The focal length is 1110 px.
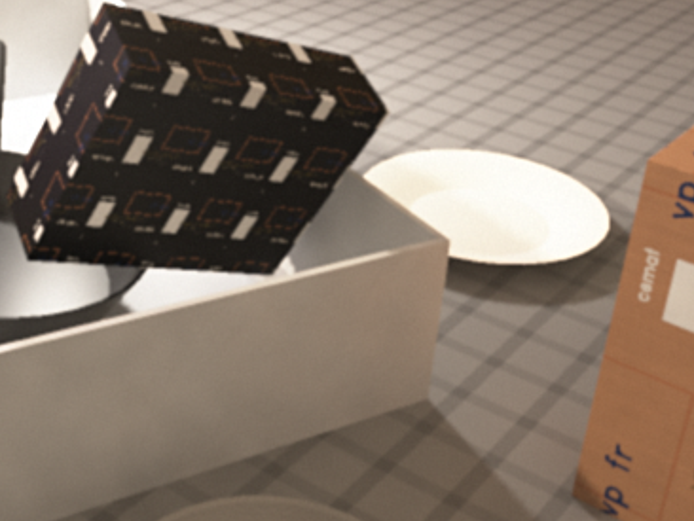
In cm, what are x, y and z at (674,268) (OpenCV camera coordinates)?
(16.6, 0.3, 58.4)

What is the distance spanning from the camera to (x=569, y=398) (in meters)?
0.764

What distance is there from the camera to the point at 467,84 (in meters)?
1.273

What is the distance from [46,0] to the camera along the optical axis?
109.1 cm

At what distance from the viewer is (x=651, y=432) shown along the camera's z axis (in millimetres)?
629

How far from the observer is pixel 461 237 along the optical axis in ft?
3.086

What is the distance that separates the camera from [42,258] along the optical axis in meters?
0.700

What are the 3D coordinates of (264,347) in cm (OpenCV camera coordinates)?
(-4.8, 5.0, 64.5)

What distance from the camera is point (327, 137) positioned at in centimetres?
73.0

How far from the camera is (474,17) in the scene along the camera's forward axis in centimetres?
149.7

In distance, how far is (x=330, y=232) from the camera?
799 millimetres
